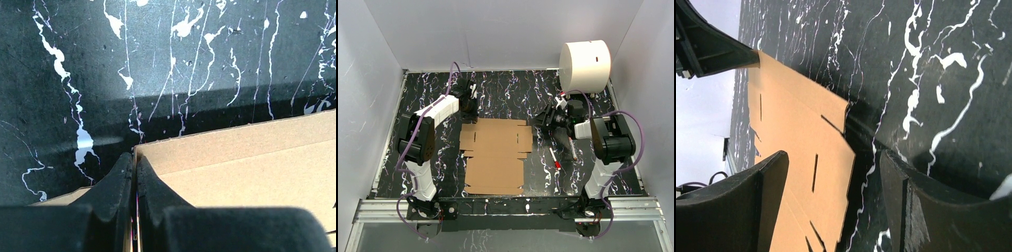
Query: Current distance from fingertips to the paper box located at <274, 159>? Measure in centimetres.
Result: Around 10.9 cm
